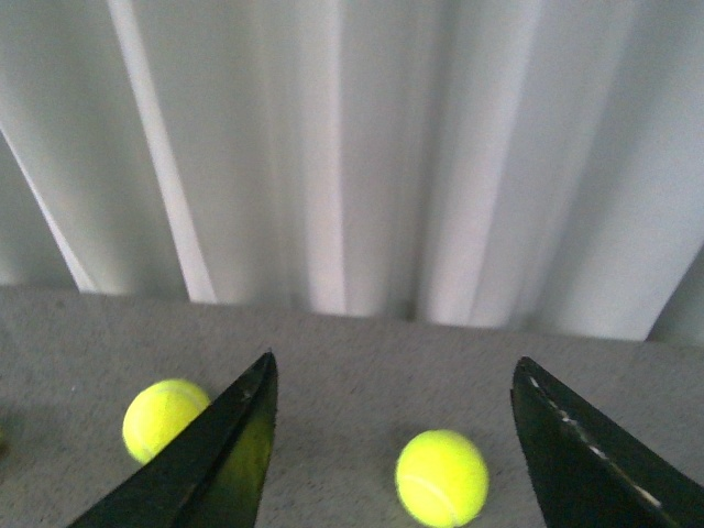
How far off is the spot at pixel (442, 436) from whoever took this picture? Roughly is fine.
34 cm
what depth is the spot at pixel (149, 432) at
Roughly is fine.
33 cm
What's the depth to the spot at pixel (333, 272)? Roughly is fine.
46 cm
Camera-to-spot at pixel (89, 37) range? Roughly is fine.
37 cm
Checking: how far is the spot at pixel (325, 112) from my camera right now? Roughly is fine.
36 cm
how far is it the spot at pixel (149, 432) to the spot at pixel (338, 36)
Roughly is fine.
33 cm
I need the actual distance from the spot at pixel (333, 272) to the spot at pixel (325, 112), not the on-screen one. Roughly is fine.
16 cm
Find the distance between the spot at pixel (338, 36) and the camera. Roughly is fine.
32 cm
